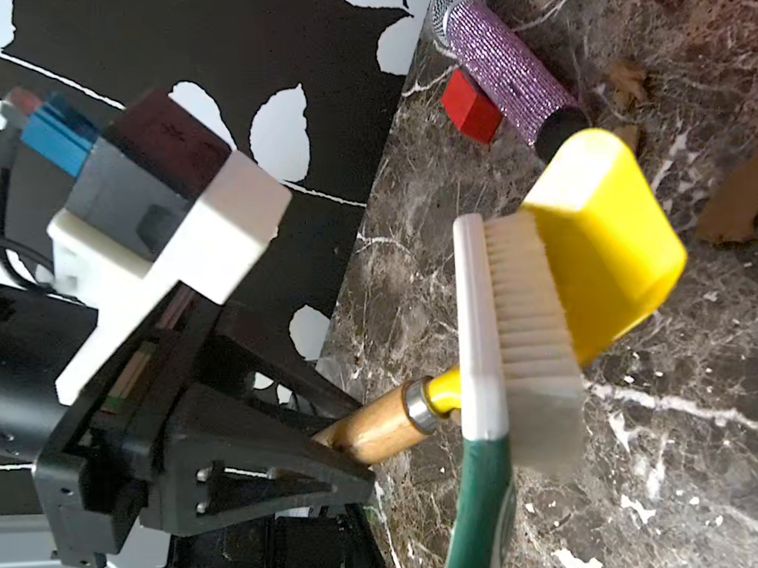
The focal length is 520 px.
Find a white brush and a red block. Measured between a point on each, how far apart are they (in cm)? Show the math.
White brush: at (514, 324), depth ≈ 13.0 cm
Red block: at (470, 106), depth ≈ 39.3 cm
Difference in the image plane ≈ 15.1 cm
Depth difference = 39.3 - 13.0 = 26.3 cm
Distance = √(difference in the image plane² + depth difference²) = √(15.1² + 26.3²) = 30.3 cm
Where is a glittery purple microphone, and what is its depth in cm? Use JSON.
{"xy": [499, 59], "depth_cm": 34.6}
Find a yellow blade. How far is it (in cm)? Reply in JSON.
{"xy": [603, 242], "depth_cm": 15.7}
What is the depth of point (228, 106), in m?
0.59
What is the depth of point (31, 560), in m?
0.35
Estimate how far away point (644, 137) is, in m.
0.28
